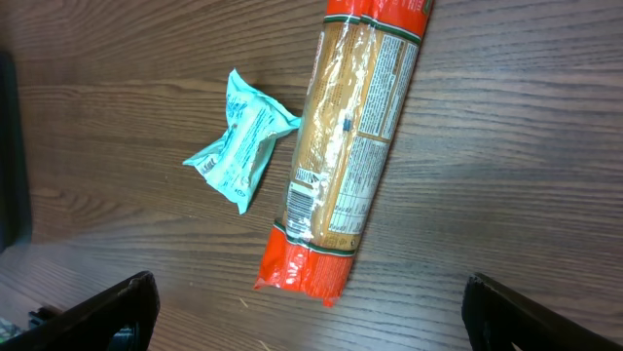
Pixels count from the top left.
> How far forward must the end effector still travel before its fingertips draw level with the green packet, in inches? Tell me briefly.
8.4 in from the fingertips.
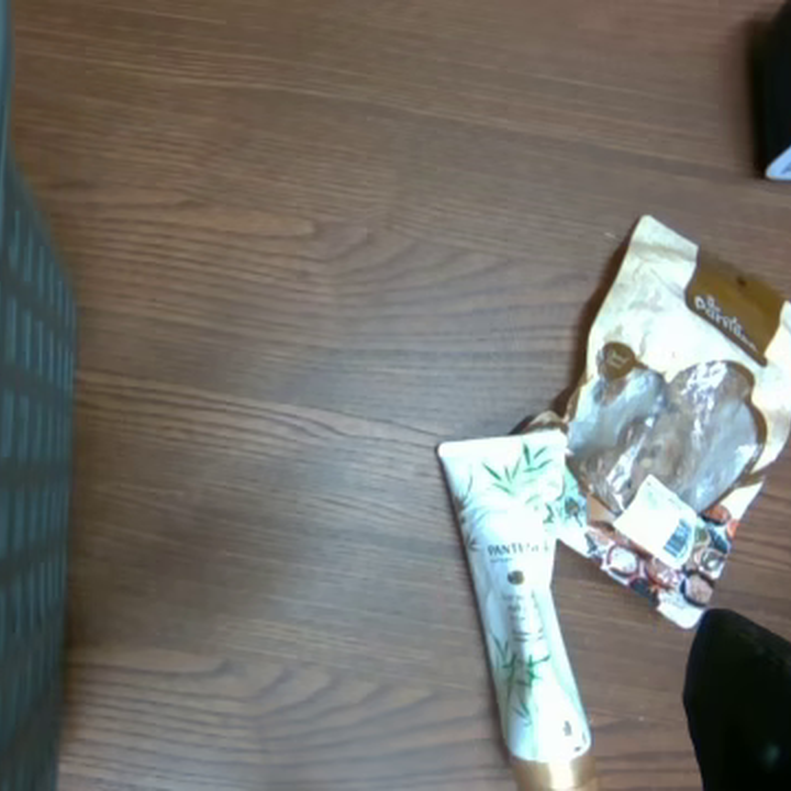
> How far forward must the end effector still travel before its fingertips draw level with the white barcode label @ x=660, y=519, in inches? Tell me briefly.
11.3 in from the fingertips.
